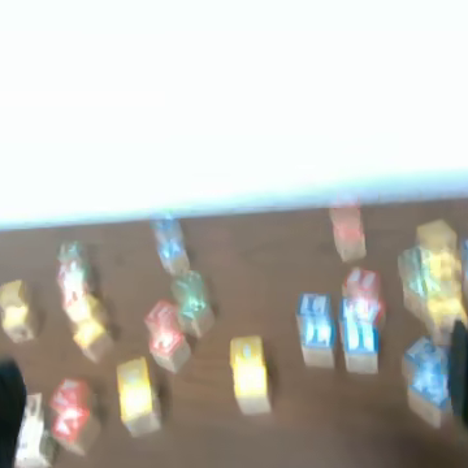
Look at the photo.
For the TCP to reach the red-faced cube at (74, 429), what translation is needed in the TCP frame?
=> 0.144 meters to the left, then 0.257 meters down, then 0.205 meters forward
